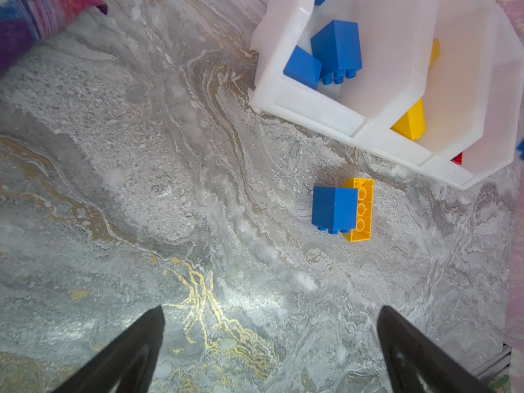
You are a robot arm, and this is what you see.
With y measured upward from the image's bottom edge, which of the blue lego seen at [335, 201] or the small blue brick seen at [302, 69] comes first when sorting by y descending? the small blue brick
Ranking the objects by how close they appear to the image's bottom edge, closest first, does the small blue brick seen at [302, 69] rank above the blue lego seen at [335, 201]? no
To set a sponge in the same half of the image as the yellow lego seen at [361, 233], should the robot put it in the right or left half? right
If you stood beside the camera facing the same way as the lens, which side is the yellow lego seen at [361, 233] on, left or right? right
